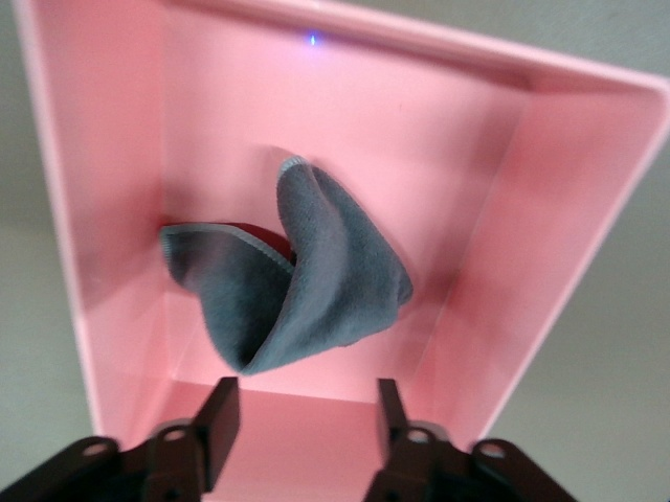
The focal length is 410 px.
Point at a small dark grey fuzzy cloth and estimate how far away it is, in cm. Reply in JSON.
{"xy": [298, 272], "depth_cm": 23.9}
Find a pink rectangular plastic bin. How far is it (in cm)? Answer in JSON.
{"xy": [115, 188], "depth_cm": 21.0}
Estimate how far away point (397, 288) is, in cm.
28.9
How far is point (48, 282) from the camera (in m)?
0.308
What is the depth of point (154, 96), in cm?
23.4
